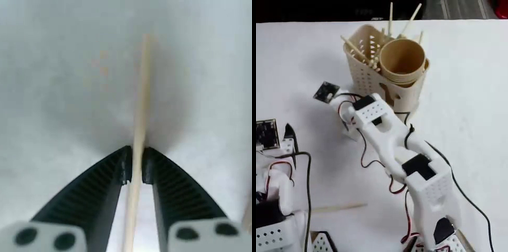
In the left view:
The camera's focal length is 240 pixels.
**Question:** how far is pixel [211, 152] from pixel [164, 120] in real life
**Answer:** approx 3.6 centimeters

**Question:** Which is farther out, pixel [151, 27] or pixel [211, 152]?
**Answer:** Pixel [211, 152] is deeper.

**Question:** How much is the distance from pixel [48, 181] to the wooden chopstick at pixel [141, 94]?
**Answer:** I get 7.7 centimeters.

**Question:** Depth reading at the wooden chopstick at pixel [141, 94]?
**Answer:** The wooden chopstick at pixel [141, 94] sits about 13.2 centimeters away.

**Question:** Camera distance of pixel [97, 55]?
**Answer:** Close to 12.4 centimeters.

